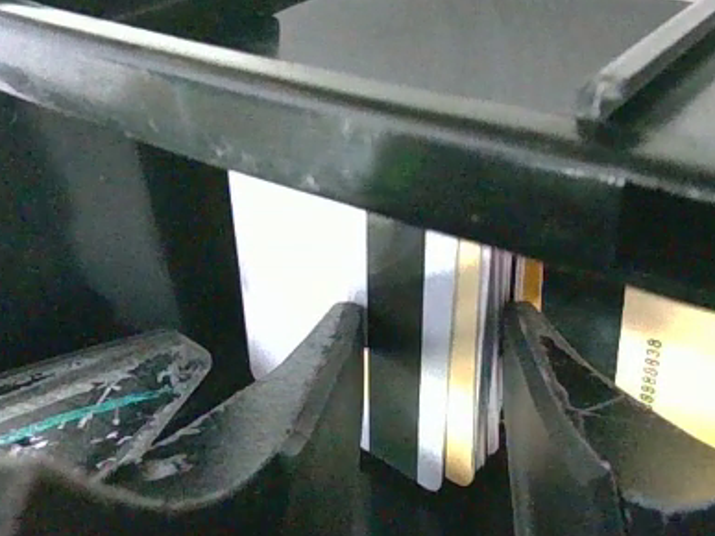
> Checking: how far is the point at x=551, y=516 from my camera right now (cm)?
I'd estimate 7.7 centimeters.
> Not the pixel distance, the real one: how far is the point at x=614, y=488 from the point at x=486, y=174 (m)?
I'd say 0.027 meters.
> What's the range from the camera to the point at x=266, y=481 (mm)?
Roughly 71 millimeters from the viewpoint.
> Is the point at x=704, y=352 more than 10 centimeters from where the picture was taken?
yep
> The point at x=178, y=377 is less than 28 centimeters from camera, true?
yep
